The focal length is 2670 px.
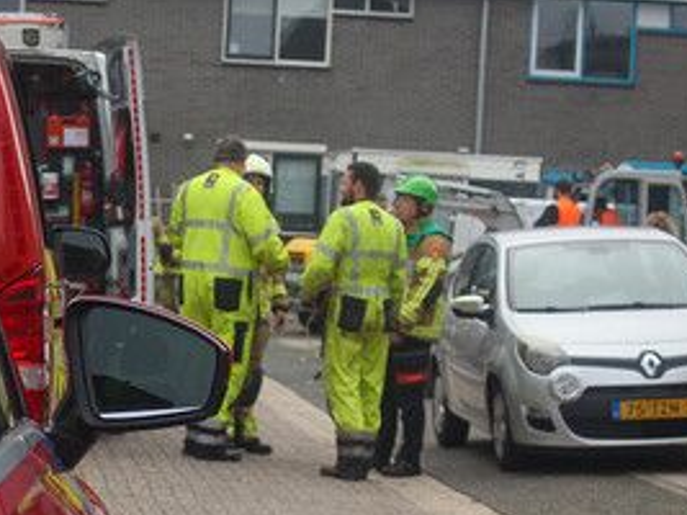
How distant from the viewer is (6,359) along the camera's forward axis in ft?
12.0

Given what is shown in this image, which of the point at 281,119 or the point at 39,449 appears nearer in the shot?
the point at 39,449

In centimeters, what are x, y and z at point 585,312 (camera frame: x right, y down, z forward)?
(161, 37, 1797)

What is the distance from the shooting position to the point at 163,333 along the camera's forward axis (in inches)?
157

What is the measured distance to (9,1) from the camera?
4500cm

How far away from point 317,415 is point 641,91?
2445 cm

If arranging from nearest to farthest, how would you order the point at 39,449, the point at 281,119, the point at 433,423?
1. the point at 39,449
2. the point at 433,423
3. the point at 281,119

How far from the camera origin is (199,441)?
17093mm

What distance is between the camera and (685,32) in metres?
46.3

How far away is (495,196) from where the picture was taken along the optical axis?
34705 mm

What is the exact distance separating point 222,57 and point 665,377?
28734 millimetres

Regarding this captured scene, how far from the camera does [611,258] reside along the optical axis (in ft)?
61.1

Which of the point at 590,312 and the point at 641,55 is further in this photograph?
the point at 641,55

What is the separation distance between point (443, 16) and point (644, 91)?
3639 millimetres

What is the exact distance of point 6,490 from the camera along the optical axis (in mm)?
2603

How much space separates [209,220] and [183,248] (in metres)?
0.33

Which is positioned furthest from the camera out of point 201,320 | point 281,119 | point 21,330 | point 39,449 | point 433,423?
point 281,119

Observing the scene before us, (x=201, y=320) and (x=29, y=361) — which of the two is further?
(x=201, y=320)

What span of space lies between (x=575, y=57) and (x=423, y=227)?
95.0 feet

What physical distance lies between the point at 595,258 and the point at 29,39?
4874 mm

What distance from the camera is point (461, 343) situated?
63.1ft

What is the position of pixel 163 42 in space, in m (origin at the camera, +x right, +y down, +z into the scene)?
(-3.05, -3.64, 45.30)

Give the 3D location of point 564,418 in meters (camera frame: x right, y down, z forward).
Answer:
(1.41, 1.03, 17.16)
